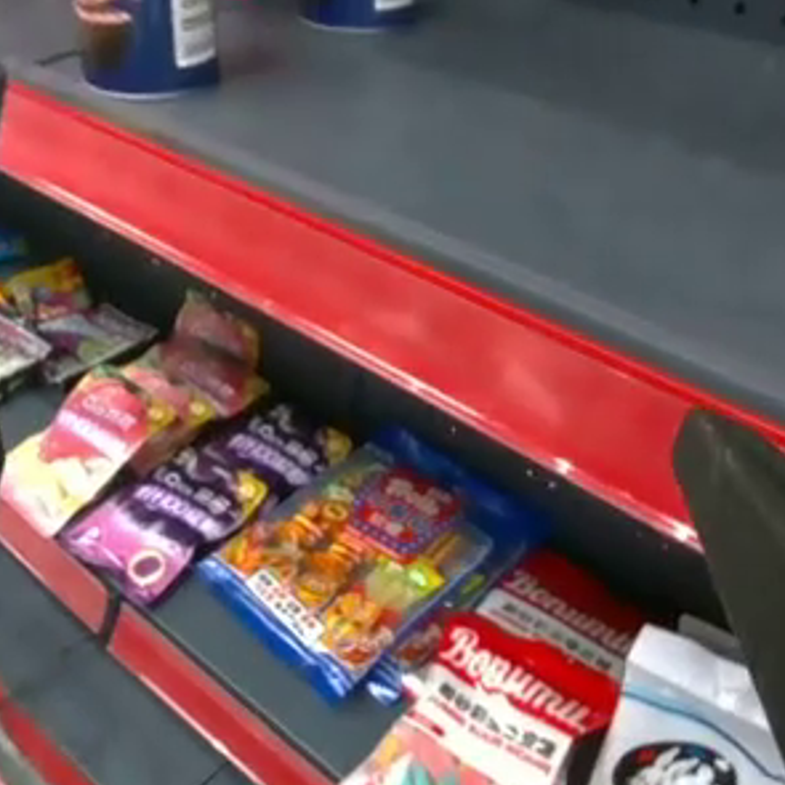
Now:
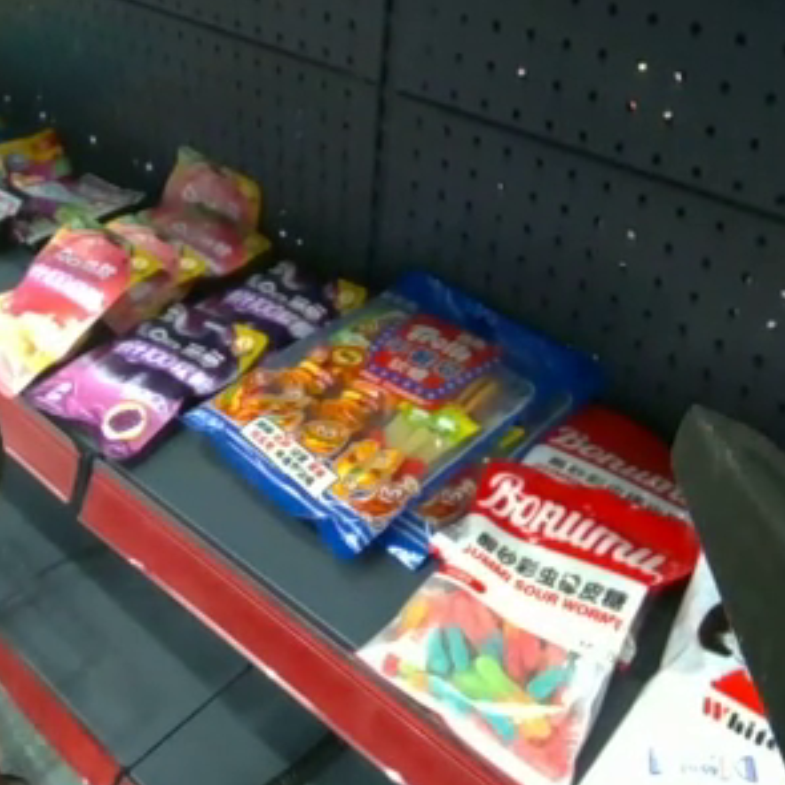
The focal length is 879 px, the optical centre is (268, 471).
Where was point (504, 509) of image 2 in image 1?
[461, 661]
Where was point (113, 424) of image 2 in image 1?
[136, 569]
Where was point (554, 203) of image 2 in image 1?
hidden
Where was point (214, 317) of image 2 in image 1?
[220, 463]
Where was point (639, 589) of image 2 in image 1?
[566, 740]
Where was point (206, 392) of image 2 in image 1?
[214, 539]
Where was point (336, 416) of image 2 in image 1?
[325, 569]
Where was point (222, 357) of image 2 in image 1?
[228, 503]
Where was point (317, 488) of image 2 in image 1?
[309, 638]
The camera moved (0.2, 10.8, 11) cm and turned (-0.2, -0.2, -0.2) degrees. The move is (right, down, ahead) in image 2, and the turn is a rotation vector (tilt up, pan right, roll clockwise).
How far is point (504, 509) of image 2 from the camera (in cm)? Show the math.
Same point in image 1: (461, 661)
Lens distortion: small
Corrected for the turn = (461, 661) rotated by (0.2, 0.2, 0.2) degrees = (463, 659)
Parallax in y = 659 − 509 = 150 px
Pixels from centre = 659 − 471 = 188 px
Depth = (focal length × move down − pixels from centre × move ahead) ÷ parallax = (879 × 10.8 − 188 × 11) ÷ 150 = (9493.2 − 2068) ÷ 150 = 7425.2 ÷ 150 = 49.5 cm
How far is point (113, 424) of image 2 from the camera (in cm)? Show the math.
Same point in image 1: (136, 569)
Lens distortion: small
Corrected for the turn = (136, 569) rotated by (0.2, 0.2, 0.2) degrees = (139, 565)
Parallax in y = 565 − 424 = 141 px
Pixels from centre = 565 − 471 = 94 px
Depth = (focal length × move down − pixels from centre × move ahead) ÷ parallax = (879 × 10.8 − 94 × 11) ÷ 141 = (9493.2 − 1034) ÷ 141 = 8459.2 ÷ 141 = 60.0 cm
